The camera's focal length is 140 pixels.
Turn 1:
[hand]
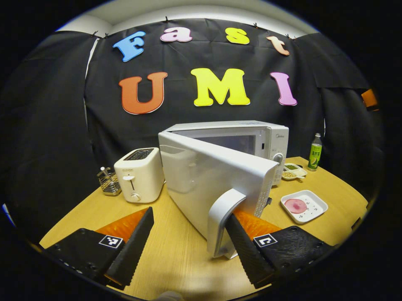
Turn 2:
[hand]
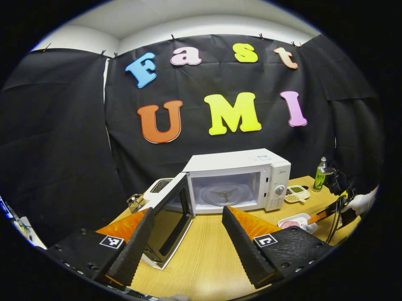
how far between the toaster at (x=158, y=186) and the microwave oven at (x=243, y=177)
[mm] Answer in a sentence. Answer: I'd say 380 mm.
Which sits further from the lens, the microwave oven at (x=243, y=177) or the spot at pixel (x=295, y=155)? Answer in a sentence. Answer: That would be the spot at pixel (x=295, y=155).
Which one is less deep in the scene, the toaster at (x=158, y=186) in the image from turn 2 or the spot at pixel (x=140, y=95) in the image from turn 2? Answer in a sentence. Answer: Pretty sure it's the toaster at (x=158, y=186) in the image from turn 2.
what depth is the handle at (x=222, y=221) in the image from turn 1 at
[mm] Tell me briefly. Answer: Around 113 mm.
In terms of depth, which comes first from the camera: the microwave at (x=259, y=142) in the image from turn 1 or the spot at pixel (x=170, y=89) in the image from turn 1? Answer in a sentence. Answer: The microwave at (x=259, y=142) in the image from turn 1 is nearer the lens.
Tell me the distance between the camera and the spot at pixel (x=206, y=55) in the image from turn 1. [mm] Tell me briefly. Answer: Maybe 620 mm.
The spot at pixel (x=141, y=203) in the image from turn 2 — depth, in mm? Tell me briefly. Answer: 494 mm or so.
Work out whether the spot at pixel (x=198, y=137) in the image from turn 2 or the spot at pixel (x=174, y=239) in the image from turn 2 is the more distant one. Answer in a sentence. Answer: I think the spot at pixel (x=198, y=137) in the image from turn 2.
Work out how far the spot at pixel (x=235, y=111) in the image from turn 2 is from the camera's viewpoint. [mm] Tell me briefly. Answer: Somewhere near 757 mm.
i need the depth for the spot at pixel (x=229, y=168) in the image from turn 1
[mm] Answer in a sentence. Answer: It's roughly 136 mm from the lens.
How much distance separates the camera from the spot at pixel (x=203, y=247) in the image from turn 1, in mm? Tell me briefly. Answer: Around 203 mm.
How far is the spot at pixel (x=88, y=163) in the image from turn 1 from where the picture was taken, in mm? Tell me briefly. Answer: 597 mm from the camera.
